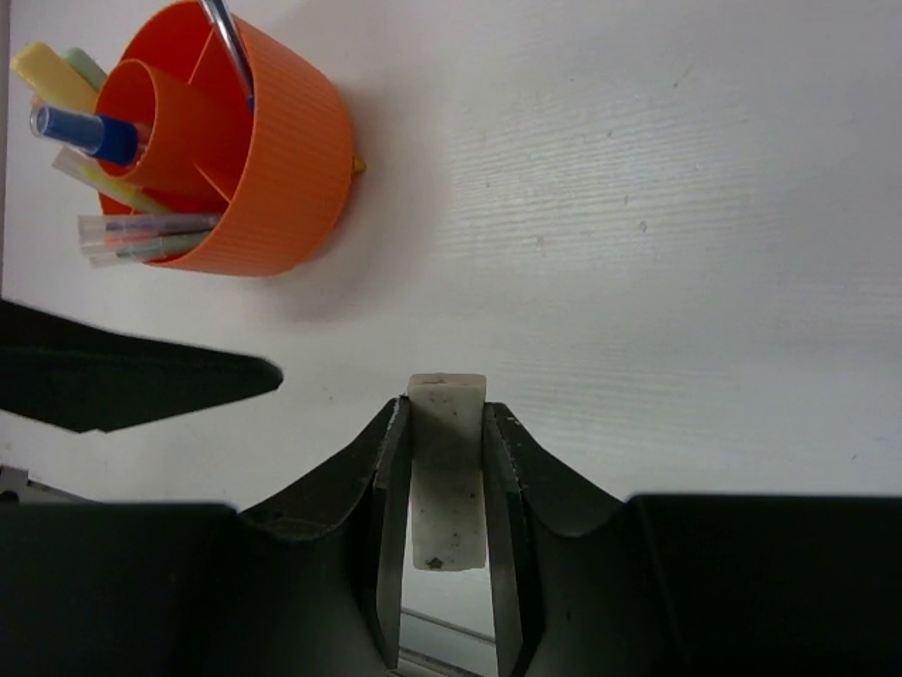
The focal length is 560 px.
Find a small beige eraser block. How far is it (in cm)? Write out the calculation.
Location: (446, 401)
Opposite edges: (446, 374), (446, 570)
Apparent size = 570 − 374 = 196 px
Physical size ≈ 5.4 cm
Depth = focal length × physical size / apparent size = 560 × 5.4 / 196 = 15.4 cm
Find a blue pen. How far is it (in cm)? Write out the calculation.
Location: (110, 140)
Opposite edges: (82, 149), (93, 115)
Apparent size = √((93 − 82)² + (149 − 115)²) = 36 px
Physical size ≈ 1.7 cm
Depth = focal length × physical size / apparent size = 560 × 1.7 / 36 = 26.4 cm
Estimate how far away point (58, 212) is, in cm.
56.0
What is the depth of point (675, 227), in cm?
25.7
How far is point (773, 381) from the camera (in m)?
0.235
